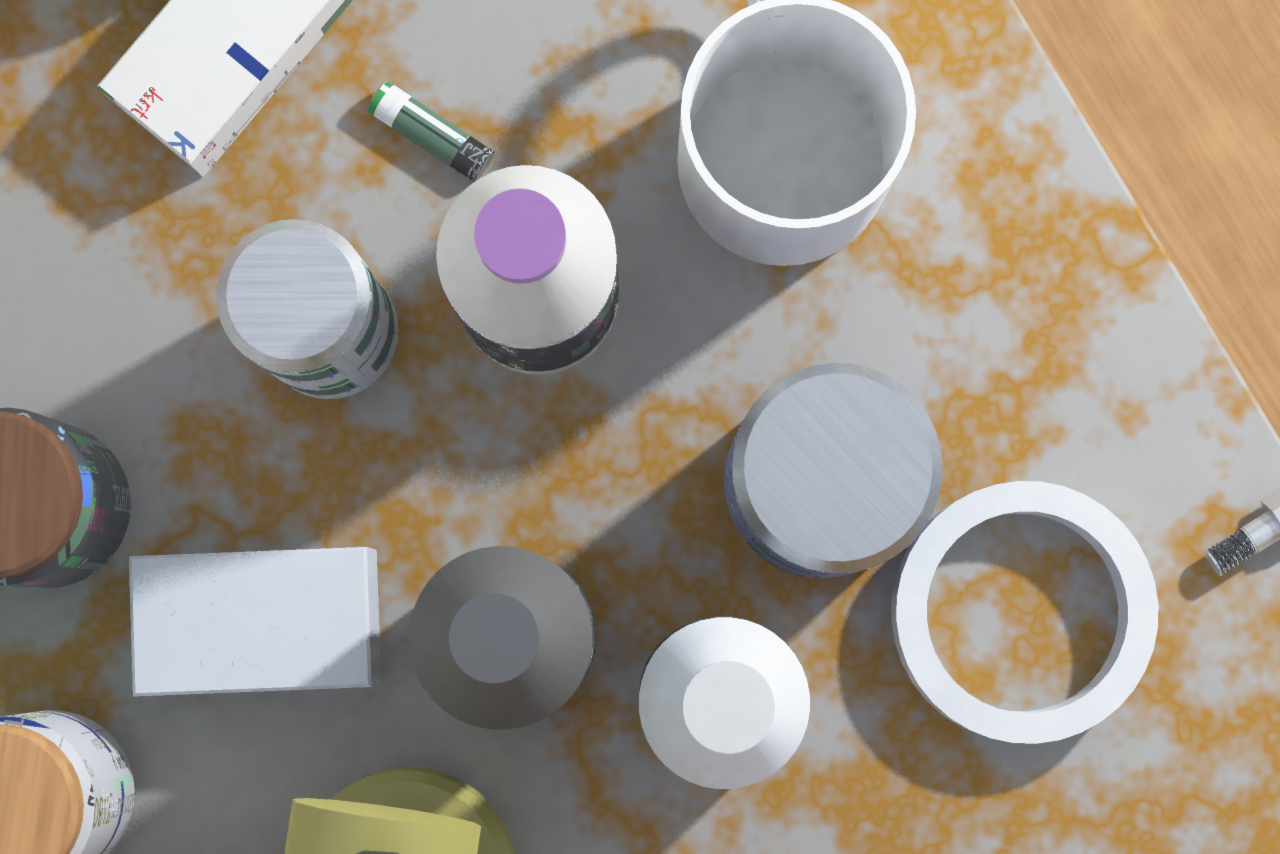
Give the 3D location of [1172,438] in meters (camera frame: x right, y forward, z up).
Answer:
(0.205, 1.197, -0.004)

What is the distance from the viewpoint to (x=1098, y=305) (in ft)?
3.94

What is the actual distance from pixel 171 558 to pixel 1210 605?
1.298 ft

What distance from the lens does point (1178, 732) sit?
1.19 metres

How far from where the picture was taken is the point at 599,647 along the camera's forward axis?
3.911ft

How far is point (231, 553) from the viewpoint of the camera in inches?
45.26

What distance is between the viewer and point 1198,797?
1.19m

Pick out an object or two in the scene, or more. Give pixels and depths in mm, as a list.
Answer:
- bottle [501,637]: 1035 mm
- bolt [1248,537]: 1180 mm

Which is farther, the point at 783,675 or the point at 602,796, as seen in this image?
the point at 602,796

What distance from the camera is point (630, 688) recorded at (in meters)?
1.19

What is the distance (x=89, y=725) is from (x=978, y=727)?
33.4cm

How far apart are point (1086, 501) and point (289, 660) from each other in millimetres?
305

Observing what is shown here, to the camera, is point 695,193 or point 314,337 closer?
point 314,337

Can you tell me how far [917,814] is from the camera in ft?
3.90

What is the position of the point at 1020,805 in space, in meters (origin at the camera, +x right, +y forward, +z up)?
(0.146, 1.188, -0.145)

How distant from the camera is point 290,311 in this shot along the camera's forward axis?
1.07m

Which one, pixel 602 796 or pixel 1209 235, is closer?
pixel 602 796

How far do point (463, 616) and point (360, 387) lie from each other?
172 millimetres
